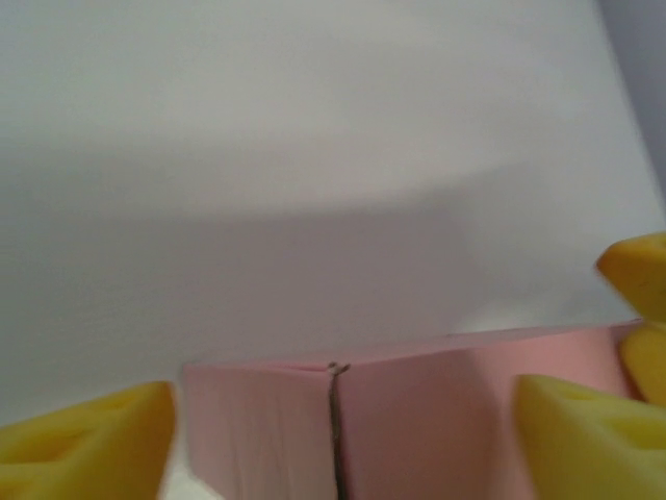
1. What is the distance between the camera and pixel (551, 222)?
33.3 cm
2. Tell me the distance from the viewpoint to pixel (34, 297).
13.1 cm
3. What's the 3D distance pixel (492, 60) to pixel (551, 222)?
14.0 cm
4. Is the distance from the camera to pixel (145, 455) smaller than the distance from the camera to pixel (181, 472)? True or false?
True
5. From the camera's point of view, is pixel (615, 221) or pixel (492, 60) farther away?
Pixel (615, 221)
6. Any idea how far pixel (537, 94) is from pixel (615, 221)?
15.8 cm
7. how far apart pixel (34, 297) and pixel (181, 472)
7.8 cm
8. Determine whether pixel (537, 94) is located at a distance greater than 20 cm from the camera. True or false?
True
